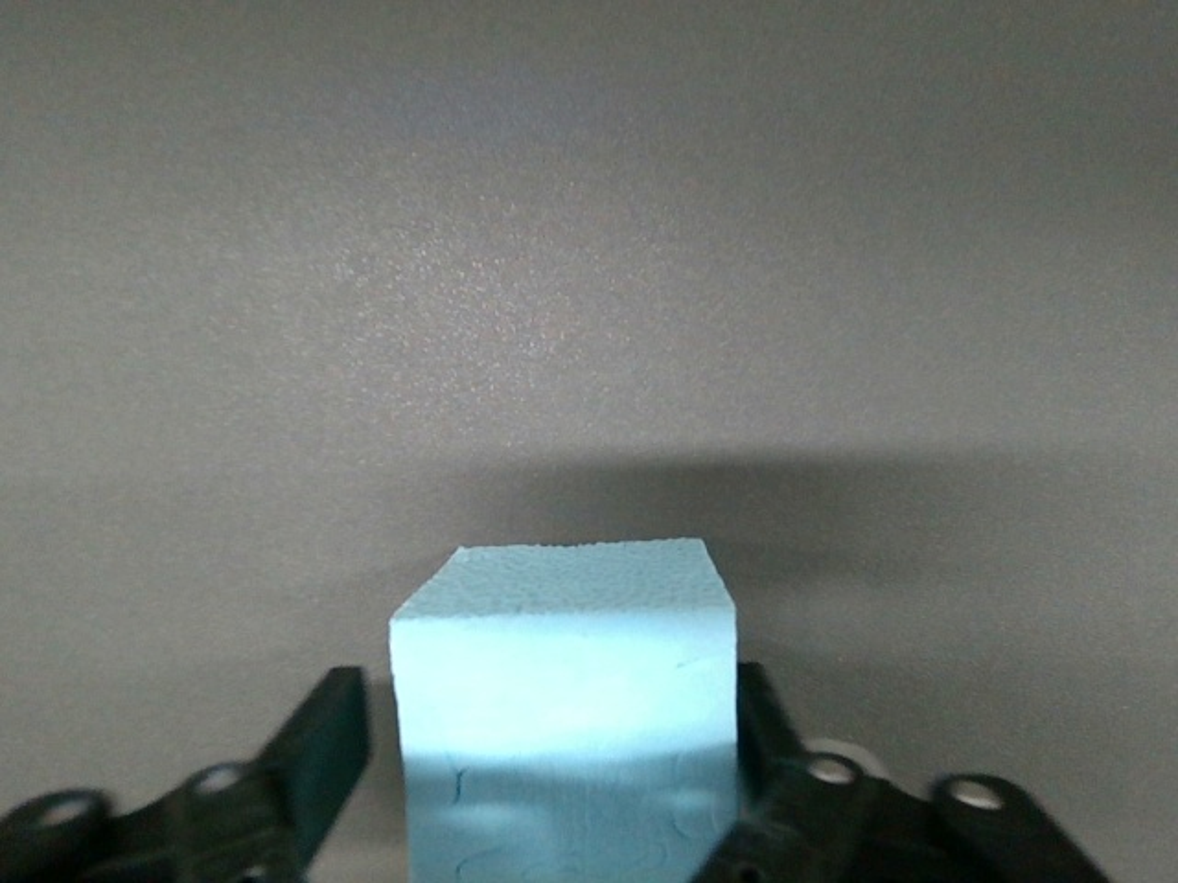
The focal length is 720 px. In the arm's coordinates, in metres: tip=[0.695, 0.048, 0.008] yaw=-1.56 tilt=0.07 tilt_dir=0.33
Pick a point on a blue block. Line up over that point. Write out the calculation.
Blue block: pixel (567, 707)
Going straight down, the gripper lands at: (549, 719)
Gap right in the image ~ 0.008 m
Gap up in the image ~ 0.023 m
Image right, in the arm's axes = (cos(yaw), sin(yaw)) = (cos(-1.56), sin(-1.56)) = (0.011, -1.000)
Image up, in the arm's axes = (-sin(yaw), cos(yaw)) = (1.000, 0.011)
Move = gap right * image right + gap up * image up = 0.008 * (0.011, -1.000) + 0.023 * (1.000, 0.011) = (0.023, -0.008) m
Target = tip + move = (0.695, 0.048) + (0.023, -0.008) = (0.718, 0.040) m
Length of the move = sqrt(0.023**2 + (-0.008)**2) = 0.024 m
Already lined up (within 0.02 m)? 0.024 >= 0.02, so no
